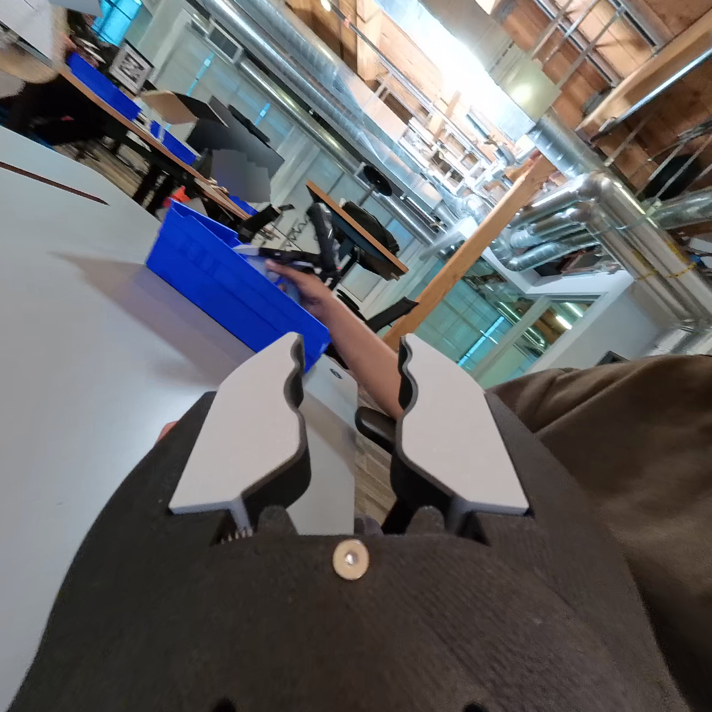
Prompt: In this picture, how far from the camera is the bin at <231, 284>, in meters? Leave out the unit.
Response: 0.43

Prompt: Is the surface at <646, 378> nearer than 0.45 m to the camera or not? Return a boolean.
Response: True

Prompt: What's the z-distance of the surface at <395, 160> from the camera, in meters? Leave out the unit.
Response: 4.86

